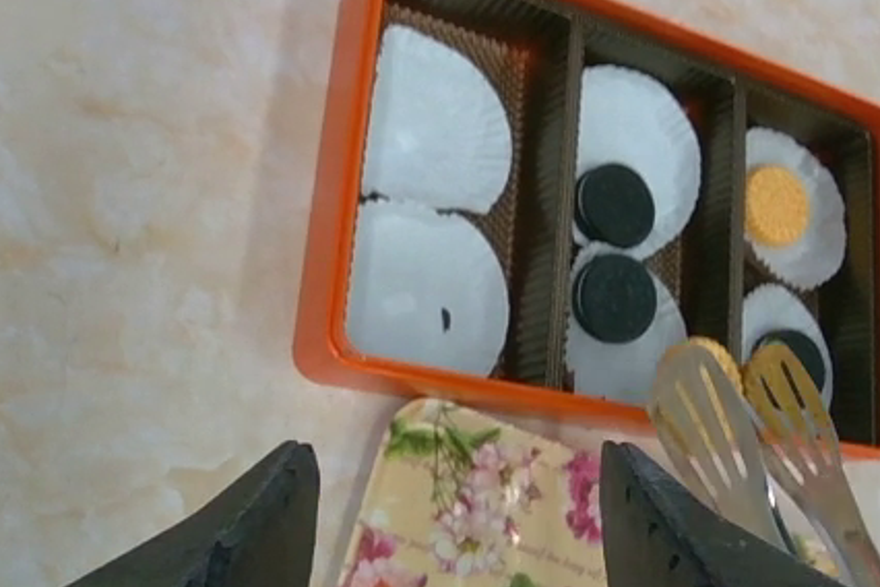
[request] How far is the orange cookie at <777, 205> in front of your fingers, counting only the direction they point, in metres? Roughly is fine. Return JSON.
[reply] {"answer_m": 0.32}
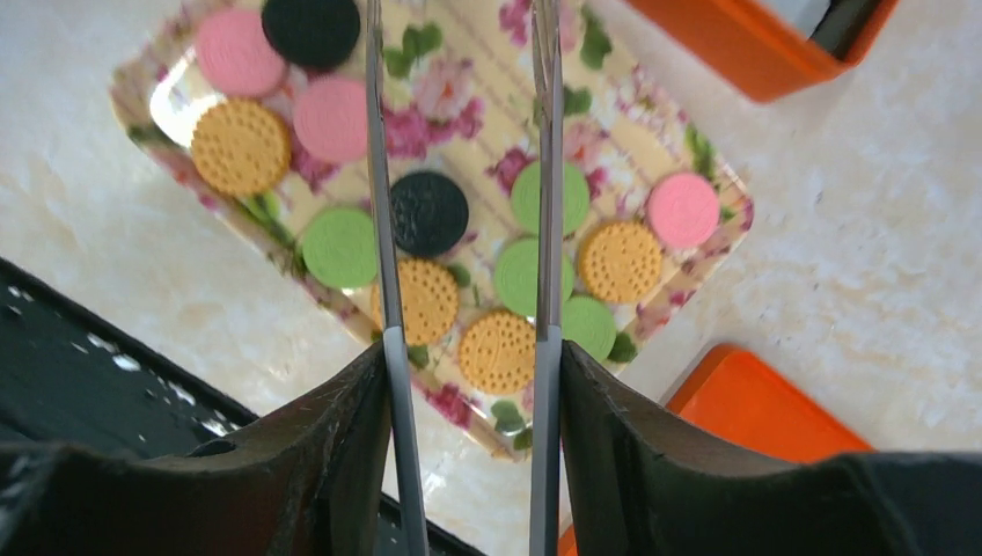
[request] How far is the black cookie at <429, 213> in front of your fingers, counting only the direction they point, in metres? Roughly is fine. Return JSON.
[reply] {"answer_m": 0.12}
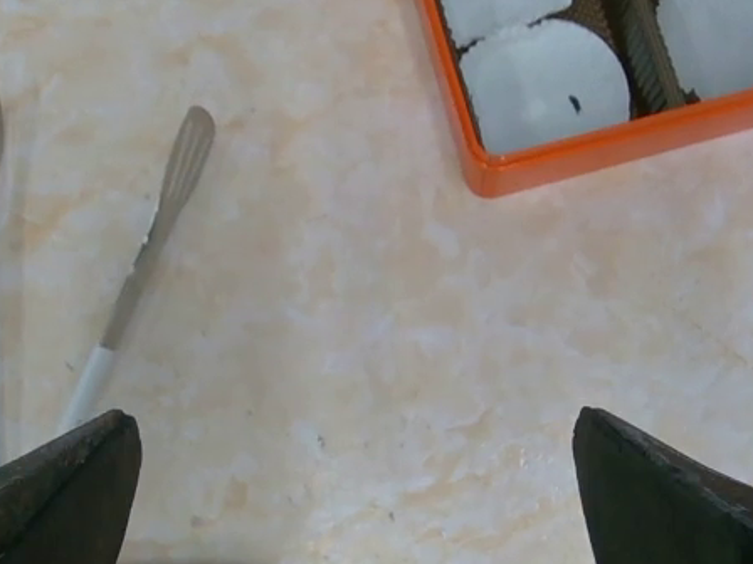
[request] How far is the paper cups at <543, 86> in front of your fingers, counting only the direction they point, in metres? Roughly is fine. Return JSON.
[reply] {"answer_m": 0.30}
